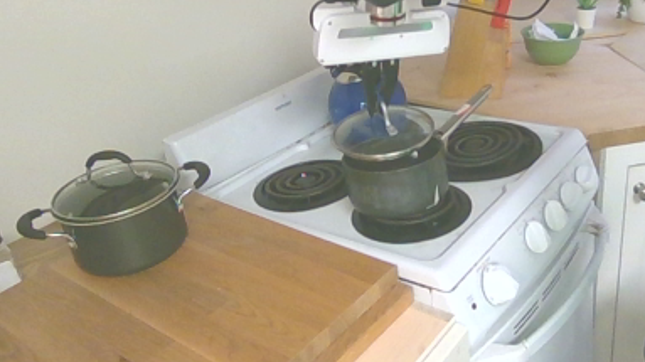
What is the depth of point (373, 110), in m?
1.022
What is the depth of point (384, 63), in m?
0.988
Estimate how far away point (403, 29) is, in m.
0.966
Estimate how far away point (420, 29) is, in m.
0.975
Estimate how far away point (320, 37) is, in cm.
92.6
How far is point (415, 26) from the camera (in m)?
0.970
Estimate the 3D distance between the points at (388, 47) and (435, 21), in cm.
7.8
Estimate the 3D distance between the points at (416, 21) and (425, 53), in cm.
5.5
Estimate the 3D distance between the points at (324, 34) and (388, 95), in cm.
14.8
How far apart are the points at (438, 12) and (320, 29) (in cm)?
17.0
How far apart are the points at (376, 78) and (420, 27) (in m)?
0.098
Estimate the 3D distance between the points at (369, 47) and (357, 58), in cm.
2.2
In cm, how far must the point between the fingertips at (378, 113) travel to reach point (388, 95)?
4.0
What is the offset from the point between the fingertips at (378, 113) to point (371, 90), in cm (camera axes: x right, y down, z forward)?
-0.9, -3.4, -3.8
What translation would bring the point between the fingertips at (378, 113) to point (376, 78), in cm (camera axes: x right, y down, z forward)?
-0.1, -5.1, -4.5
